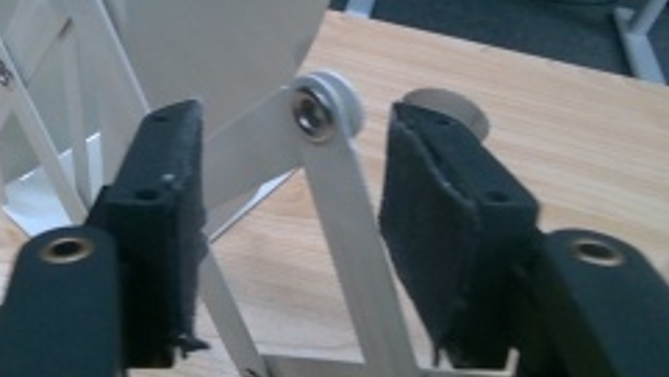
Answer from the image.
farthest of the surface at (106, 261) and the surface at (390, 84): The surface at (390, 84).
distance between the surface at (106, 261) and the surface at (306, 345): 7in.
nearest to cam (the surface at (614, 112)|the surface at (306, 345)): The surface at (306, 345).
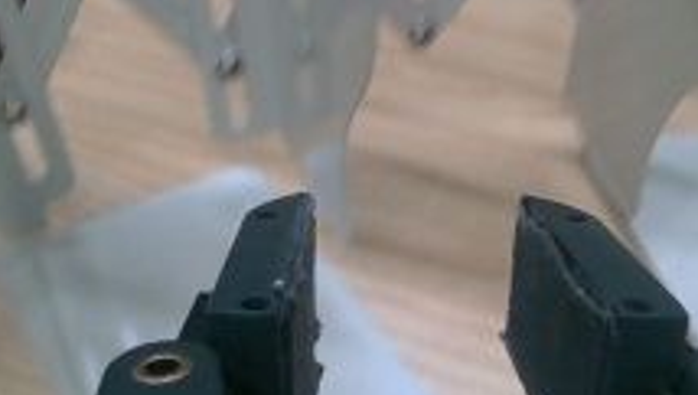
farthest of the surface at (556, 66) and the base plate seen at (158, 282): The surface at (556, 66).
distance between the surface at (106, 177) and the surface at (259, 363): 9in.
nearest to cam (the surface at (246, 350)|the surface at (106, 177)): The surface at (246, 350).
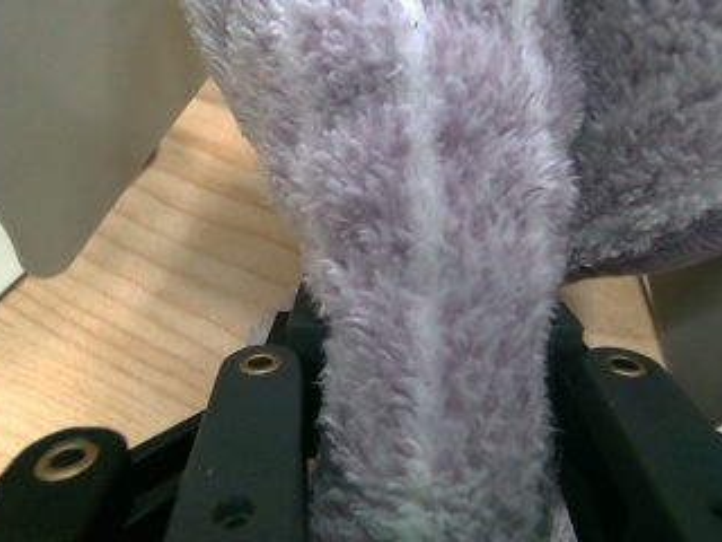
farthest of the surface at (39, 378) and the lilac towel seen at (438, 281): The surface at (39, 378).
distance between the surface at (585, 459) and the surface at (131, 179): 5in.
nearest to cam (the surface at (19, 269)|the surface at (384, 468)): The surface at (384, 468).
